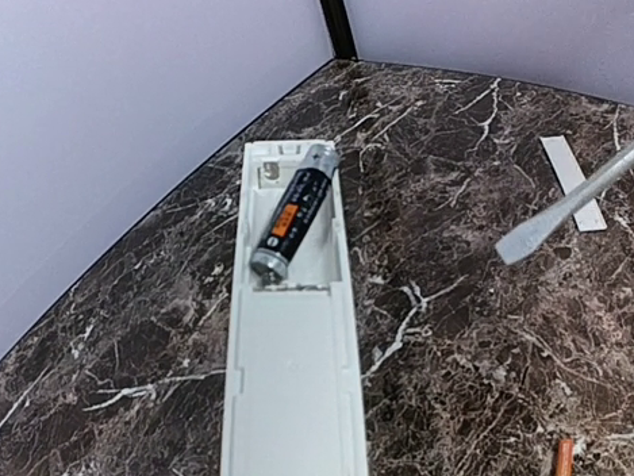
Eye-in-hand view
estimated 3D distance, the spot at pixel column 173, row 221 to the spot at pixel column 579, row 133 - 49.8 cm
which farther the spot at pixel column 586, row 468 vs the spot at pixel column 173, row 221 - the spot at pixel column 173, row 221
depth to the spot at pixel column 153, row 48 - 54.4 cm
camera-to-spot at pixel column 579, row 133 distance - 47.9 cm
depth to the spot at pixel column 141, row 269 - 49.7 cm
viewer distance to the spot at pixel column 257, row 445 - 8.3 cm
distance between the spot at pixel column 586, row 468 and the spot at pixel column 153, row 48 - 63.0 cm
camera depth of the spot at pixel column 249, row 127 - 66.9 cm
